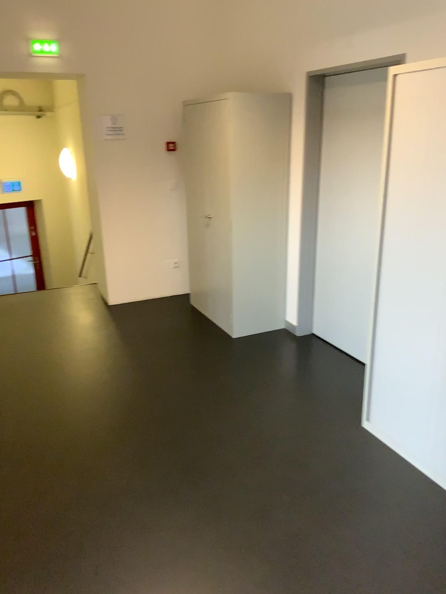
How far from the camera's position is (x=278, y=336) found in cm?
410

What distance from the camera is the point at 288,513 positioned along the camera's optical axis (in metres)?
2.19

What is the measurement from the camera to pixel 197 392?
324 centimetres

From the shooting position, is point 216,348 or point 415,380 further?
point 216,348

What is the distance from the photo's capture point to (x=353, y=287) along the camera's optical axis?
3.59 meters

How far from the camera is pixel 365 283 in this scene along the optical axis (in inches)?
135

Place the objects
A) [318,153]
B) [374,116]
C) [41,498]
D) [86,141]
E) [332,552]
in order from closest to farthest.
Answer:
[332,552]
[41,498]
[374,116]
[318,153]
[86,141]

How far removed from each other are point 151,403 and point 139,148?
263 cm

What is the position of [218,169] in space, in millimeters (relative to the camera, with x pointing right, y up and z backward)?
(-29, 943, -3846)

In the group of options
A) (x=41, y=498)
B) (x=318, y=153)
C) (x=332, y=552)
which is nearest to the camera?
(x=332, y=552)

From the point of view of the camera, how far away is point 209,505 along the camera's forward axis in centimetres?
223

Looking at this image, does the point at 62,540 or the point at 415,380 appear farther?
the point at 415,380

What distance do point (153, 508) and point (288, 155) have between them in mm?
2721

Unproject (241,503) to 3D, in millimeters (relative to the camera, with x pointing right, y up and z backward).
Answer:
(89, -968, -2244)

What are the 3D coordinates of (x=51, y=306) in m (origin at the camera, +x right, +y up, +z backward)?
(-1.70, -0.16, -4.92)

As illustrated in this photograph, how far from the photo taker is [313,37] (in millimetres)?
3398

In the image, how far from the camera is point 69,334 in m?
4.20

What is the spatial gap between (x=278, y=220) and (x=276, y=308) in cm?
76

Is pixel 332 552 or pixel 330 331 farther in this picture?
pixel 330 331

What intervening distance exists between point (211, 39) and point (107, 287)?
257 cm

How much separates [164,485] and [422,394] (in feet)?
4.27

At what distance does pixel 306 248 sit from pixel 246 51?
1.84 meters

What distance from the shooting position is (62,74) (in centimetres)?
418
